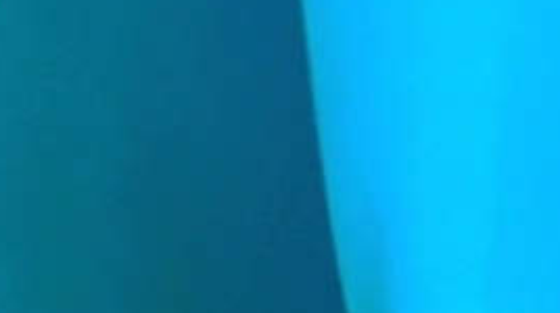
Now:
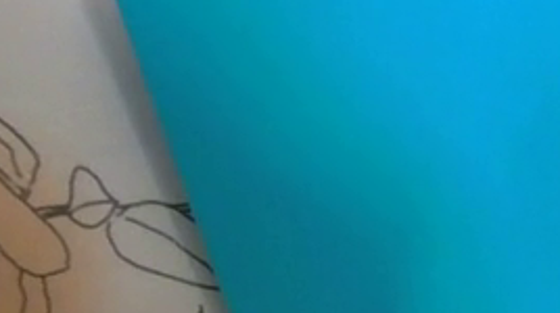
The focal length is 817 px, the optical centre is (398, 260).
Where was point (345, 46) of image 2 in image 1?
out of view
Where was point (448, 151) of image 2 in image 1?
out of view
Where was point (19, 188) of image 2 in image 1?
out of view
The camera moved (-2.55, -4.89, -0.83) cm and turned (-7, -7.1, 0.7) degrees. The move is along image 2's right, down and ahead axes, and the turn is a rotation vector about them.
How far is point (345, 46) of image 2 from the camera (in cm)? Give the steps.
Match in image 1: out of view, so can't triangulate
Estimated depth ≈ 7.3 cm
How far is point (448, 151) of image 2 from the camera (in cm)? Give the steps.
Match in image 1: out of view, so can't triangulate
Estimated depth ≈ 8.2 cm
